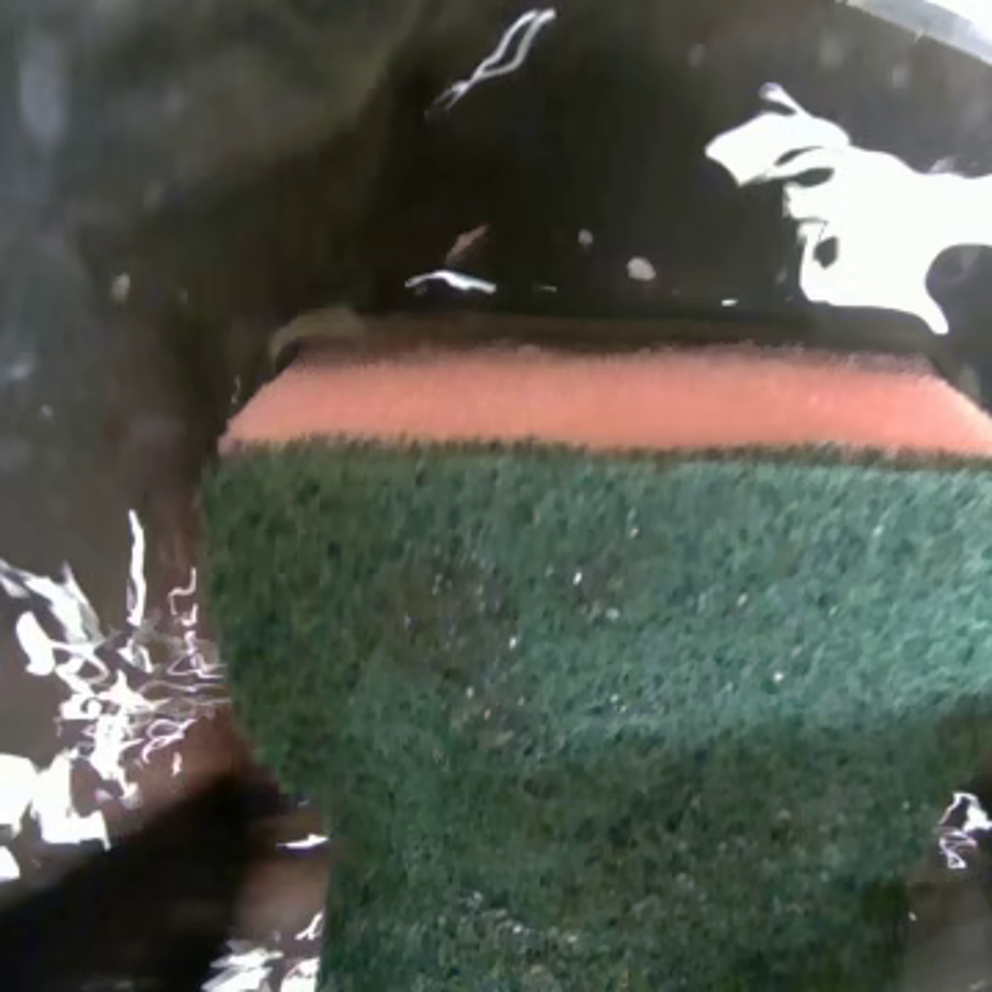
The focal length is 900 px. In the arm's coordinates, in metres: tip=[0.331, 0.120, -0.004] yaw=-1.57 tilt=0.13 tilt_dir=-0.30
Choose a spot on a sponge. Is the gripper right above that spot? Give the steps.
Sponge: at (629, 687)
Going straight down, the gripper lands at: (621, 814)
Offset right in the picture ≈ 0.000 m
Offset up in the picture ≈ 0.027 m
Picture right, in the arm's axes = (cos(yaw), sin(yaw)) = (cos(-1.57), sin(-1.57)) = (0.001, -1.000)
Picture up, in the arm's axes = (-sin(yaw), cos(yaw)) = (1.000, 0.001)
Move = offset right · picture right + offset up · picture up = 0.000 · (0.001, -1.000) + 0.027 · (1.000, 0.001) = (0.027, 0.000) m
Target = tip + move = (0.331, 0.120) + (0.027, 0.000) = (0.358, 0.120) m
Distance to move = √(0.027² + 0.000²) = 0.027 m
Lined up (within 0.02 m)? 0.027 ≥ 0.02, so no
